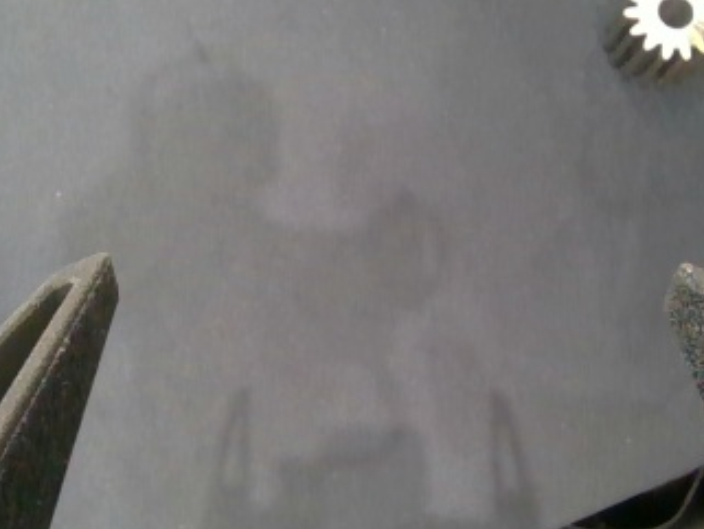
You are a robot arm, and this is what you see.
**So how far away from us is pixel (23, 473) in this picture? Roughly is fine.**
8 centimeters.

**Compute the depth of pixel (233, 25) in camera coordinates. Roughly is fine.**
33 centimeters.

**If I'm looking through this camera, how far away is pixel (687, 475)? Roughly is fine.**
30 centimeters.

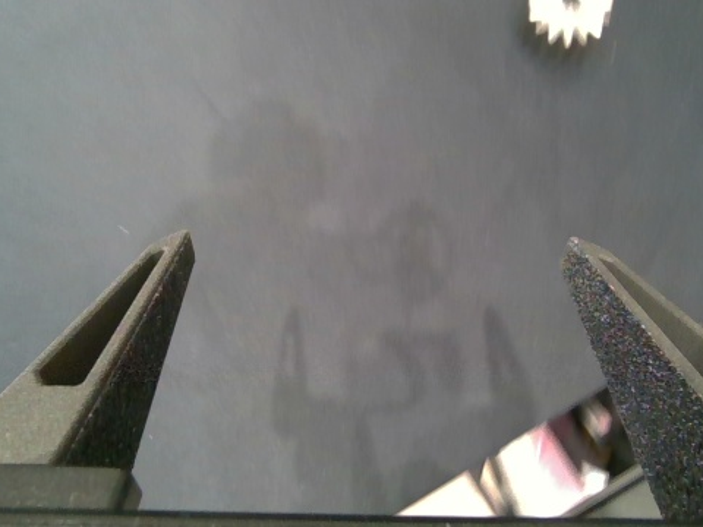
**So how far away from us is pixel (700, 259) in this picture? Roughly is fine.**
26 centimeters.

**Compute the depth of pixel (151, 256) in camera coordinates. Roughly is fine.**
11 centimeters.

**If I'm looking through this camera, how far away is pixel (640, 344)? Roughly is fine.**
9 centimeters.

